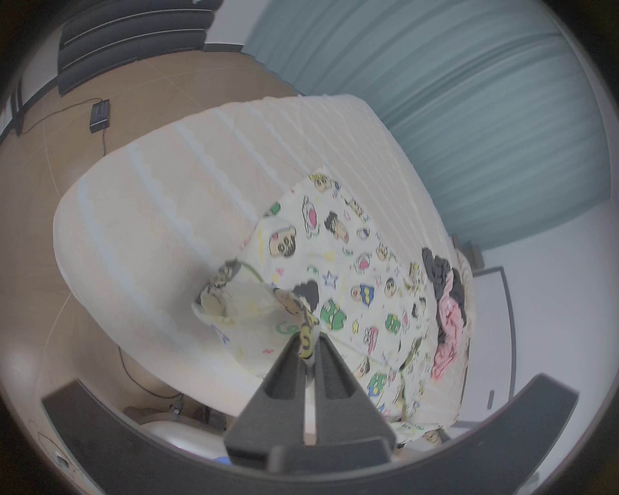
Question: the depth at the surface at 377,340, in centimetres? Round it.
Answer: About 27 cm.

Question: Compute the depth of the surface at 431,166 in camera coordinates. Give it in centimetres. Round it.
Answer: Looks like 117 cm.

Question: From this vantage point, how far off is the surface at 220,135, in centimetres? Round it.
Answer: Roughly 21 cm.

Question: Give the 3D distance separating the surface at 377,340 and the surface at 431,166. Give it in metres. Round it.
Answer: 1.58 m or so.

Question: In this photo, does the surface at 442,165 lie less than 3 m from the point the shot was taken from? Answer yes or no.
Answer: yes

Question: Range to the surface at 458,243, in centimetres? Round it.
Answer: I'd say 147 cm.

